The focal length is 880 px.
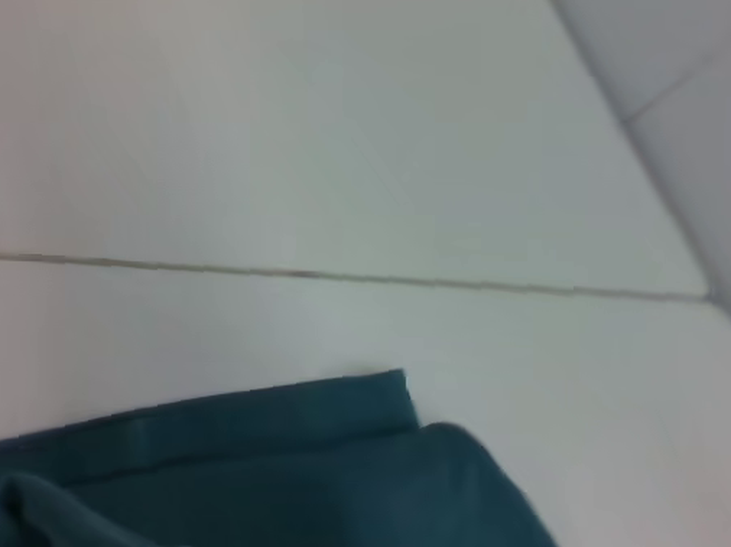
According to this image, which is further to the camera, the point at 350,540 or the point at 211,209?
the point at 211,209

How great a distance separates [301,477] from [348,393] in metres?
0.061

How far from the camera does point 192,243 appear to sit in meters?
0.418

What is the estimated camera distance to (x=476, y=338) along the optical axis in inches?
20.50

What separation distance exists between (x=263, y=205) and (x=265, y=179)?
19 millimetres

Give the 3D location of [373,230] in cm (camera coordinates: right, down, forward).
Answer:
(0.5, -2.5, 51.6)

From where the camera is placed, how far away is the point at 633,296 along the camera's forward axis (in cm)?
68.0

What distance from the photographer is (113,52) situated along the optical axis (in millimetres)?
457

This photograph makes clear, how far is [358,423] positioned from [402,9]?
399mm

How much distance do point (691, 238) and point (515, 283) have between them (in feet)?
0.998

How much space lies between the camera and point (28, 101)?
402mm

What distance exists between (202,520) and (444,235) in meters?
0.278

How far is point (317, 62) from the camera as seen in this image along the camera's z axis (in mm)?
577

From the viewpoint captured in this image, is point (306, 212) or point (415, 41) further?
point (415, 41)

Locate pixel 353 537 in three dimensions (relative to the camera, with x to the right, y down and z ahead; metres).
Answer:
(-0.005, 0.113, 0.375)

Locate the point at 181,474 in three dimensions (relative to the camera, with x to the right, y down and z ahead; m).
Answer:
(-0.071, 0.078, 0.338)

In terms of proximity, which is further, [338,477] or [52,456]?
[338,477]

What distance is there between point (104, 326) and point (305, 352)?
10.3 centimetres

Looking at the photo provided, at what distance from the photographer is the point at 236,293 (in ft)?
1.373

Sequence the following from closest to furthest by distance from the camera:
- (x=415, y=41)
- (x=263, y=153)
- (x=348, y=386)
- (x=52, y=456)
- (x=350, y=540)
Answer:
1. (x=52, y=456)
2. (x=350, y=540)
3. (x=348, y=386)
4. (x=263, y=153)
5. (x=415, y=41)

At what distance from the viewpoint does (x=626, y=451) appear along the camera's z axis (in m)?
0.554

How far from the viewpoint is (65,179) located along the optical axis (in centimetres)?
39.1

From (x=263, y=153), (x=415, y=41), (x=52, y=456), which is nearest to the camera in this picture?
(x=52, y=456)
